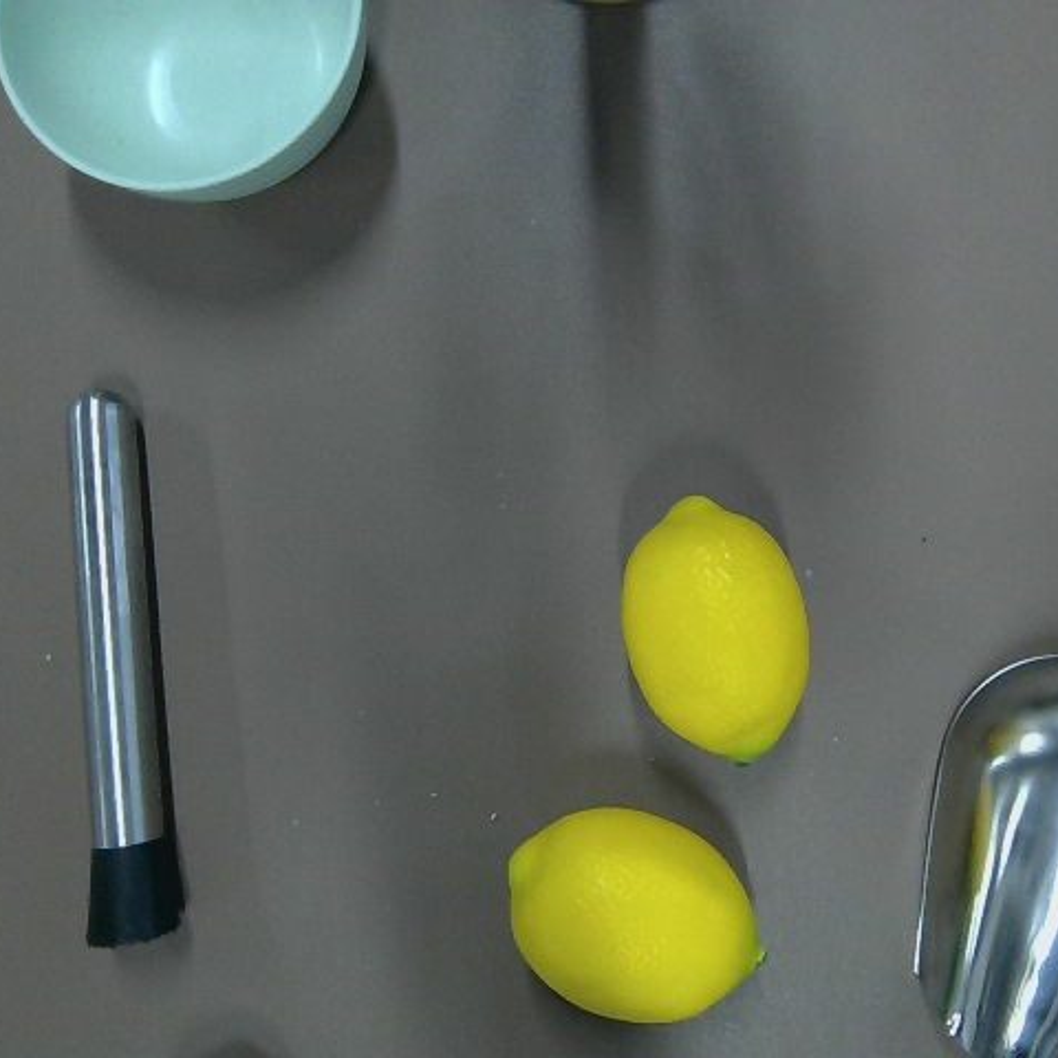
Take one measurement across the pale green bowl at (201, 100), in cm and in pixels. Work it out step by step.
Physical size ≈ 11.9 cm
Edges: (12, 100), (351, 100)
Apparent size = 351 - 12 = 339 px
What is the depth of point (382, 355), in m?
0.404
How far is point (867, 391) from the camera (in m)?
0.394
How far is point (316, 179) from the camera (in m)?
0.410
